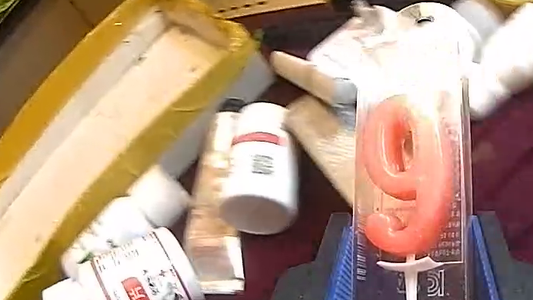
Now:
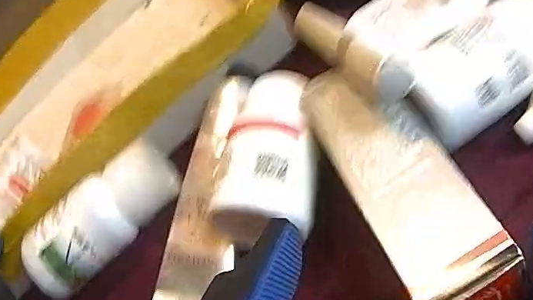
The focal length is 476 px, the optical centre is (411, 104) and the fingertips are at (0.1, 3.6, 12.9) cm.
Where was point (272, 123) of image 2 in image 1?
[261, 136]
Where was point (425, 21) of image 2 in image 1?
[369, 49]
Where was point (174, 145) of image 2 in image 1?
[181, 169]
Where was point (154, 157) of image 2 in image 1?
[169, 177]
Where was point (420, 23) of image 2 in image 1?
[366, 51]
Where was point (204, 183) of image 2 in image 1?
[210, 190]
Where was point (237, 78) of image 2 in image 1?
[229, 109]
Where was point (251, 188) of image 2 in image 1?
[249, 183]
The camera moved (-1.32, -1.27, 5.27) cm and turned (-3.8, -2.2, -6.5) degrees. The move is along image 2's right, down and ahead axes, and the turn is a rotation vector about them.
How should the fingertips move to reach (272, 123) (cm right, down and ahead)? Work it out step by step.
In image 1: (261, 136)
Lens distortion: small
Corrected for the turn = (261, 136) rotated by (3.8, 2.2, 6.5) degrees = (280, 88)
Parallax in y = 88 - 123 = -35 px
Pixels from centre = 88 - 104 = -16 px
Depth = (focal length * move down - pixels from centre * move ahead) / parallax = (476 * (-1.27) - (-16) * 5.27) / (-35) = (-604.52 - (-84.32)) / (-35) = -520.2 / (-35) = 14.9 cm
Right of the camera = (x - centre x) * depth / focal length = (272 - 411) * 14.9 / 476 = -4.4 cm
Down from the camera = (y - centre y) * depth / focal length = (123 - 104) * 14.9 / 476 = 0.6 cm
From the fingertips = (right, down, depth) - fingertips = (-4.4, 0.6, 14.9) - (0.1, 3.6, 12.9) = (-4.5, -3.0, 2.0) cm
Between the fingers? no
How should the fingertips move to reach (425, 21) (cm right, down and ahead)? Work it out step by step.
In image 1: (369, 49)
Lens distortion: small
Corrected for the turn = (369, 49) rotated by (3.8, 2.2, 6.5) degrees = (395, 14)
Parallax in x = 395 - 425 = -30 px
Pixels from centre = 395 - 411 = -16 px
Depth = (focal length * move right - pixels from centre * move ahead) / parallax = (476 * (-1.32) - (-16) * 5.27) / (-30) = (-628.32 - (-84.32)) / (-30) = -544 / (-30) = 18.1 cm
Right of the camera = (x - centre x) * depth / focal length = (425 - 411) * 18.1 / 476 = 0.5 cm
Down from the camera = (y - centre y) * depth / focal length = (21 - 104) * 18.1 / 476 = -3.2 cm
From the fingertips = (right, down, depth) - fingertips = (0.5, -3.2, 18.1) - (0.1, 3.6, 12.9) = (0.4, -6.8, 5.2) cm
Between the fingers? no
